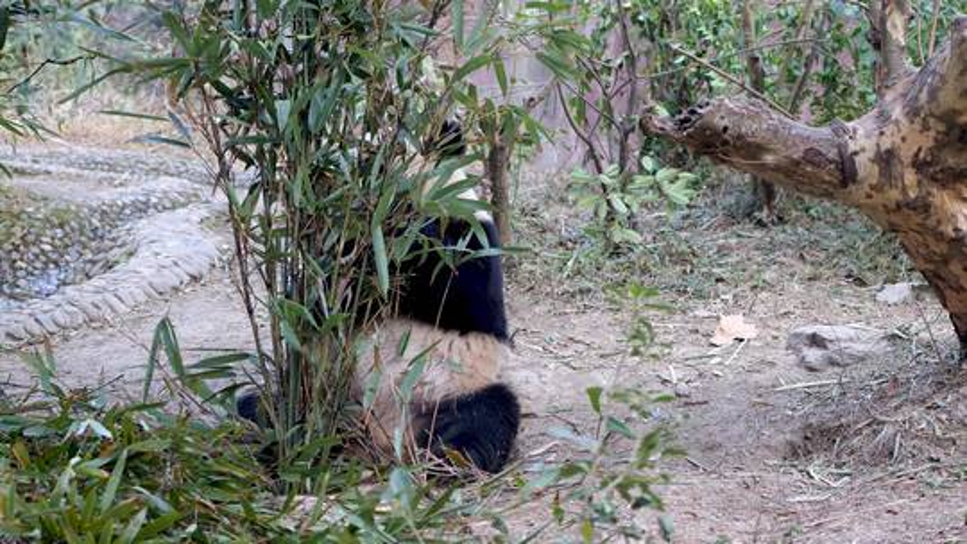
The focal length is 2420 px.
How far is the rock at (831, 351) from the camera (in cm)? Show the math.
Edges: (787, 347), (887, 347)
Actual span ≈ 35.1 cm
Span in pixels = 887 − 787 = 100 px
Distance from the camera = focal length × actual span ÷ span in pixels = 2420 × 35.1 ÷ 100 = 849.4 cm
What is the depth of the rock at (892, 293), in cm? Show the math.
Edges: (875, 297), (913, 291)
Actual span ≈ 15.9 cm
Span in pixels = √((913 − 875)² + (297 − 291)²) = 38 px
Distance from the camera = focal length × actual span ÷ span in pixels = 2420 × 15.9 ÷ 38 = 1012.6 cm
